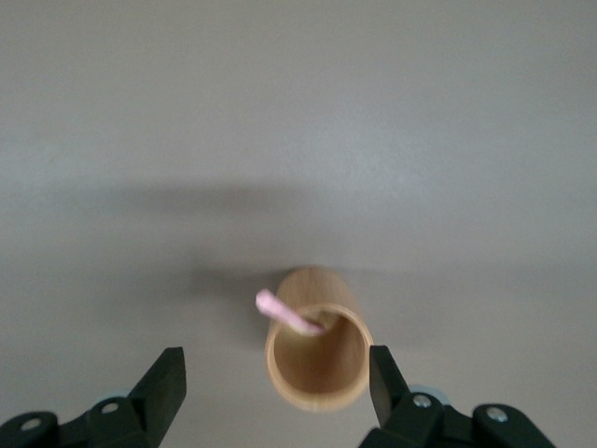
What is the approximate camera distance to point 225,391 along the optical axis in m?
0.393

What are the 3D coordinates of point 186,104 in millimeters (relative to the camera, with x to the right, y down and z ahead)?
(-114, -120, 356)

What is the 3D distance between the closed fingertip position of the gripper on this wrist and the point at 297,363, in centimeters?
17.1

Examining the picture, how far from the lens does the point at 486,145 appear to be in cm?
36.3

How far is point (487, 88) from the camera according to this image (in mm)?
356

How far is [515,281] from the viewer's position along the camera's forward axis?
0.380 meters

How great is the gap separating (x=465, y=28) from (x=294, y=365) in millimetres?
358

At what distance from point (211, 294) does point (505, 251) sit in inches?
12.28

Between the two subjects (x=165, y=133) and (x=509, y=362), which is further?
(x=509, y=362)

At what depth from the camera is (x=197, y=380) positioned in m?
0.391

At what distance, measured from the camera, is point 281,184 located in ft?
1.201

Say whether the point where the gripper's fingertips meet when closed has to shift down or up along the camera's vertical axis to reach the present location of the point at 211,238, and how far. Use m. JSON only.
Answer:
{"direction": "up", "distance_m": 0.046}

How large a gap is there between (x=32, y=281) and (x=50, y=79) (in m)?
0.207

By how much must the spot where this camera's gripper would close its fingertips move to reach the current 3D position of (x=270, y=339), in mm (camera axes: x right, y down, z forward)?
(-11, 22, 96)

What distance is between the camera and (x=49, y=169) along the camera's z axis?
36.2 cm

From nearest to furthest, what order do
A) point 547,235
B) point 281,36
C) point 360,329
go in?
point 360,329
point 281,36
point 547,235

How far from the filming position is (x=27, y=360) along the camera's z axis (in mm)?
386

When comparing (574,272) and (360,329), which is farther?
(574,272)

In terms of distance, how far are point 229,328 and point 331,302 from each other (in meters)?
0.163

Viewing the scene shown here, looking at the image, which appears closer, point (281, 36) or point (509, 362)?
point (281, 36)

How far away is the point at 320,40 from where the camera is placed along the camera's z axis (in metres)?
0.350

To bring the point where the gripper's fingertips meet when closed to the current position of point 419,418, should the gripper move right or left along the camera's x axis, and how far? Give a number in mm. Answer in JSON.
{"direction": "right", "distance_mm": 44}

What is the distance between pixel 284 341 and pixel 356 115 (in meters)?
0.233

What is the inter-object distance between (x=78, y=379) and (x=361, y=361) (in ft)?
1.045

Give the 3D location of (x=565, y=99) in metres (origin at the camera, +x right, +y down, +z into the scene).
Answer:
(0.265, -0.126, 0.358)

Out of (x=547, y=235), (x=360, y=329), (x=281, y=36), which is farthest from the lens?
(x=547, y=235)

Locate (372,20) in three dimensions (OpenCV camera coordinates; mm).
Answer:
(70, -199, 348)
